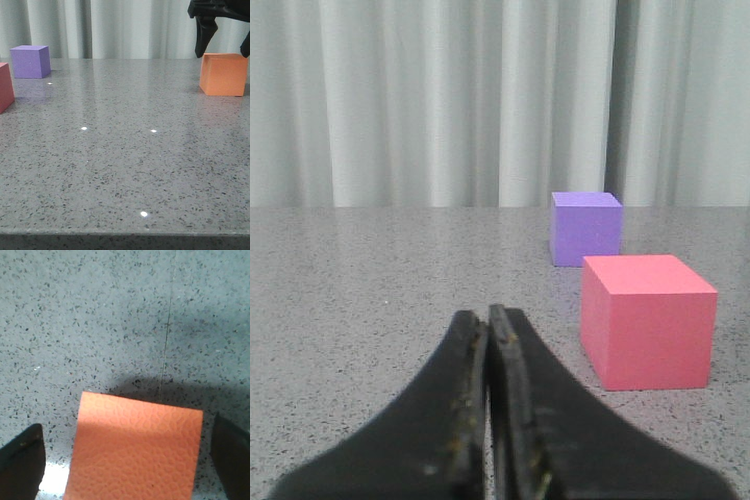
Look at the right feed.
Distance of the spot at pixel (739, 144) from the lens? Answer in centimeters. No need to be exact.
~70 cm
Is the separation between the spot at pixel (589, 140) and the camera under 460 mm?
no
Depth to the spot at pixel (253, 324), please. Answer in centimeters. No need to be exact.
~38 cm
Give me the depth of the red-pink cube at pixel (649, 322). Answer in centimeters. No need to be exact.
~29 cm
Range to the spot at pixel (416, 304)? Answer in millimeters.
~412 mm
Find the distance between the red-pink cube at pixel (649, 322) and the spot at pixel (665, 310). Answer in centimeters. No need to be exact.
~1 cm
